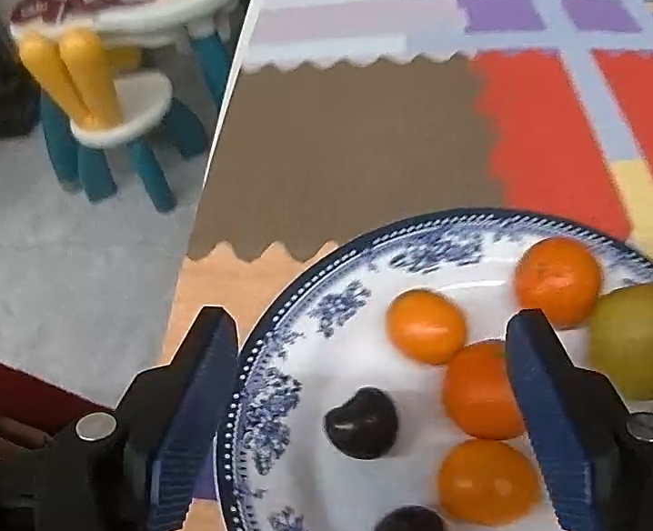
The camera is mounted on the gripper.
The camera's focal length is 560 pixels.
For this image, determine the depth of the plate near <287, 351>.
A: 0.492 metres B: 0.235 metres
B
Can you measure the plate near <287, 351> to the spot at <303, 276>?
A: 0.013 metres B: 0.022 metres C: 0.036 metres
C
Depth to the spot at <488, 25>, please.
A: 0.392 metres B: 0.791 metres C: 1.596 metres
A
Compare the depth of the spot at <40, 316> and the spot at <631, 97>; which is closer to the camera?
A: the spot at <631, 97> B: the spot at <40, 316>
A
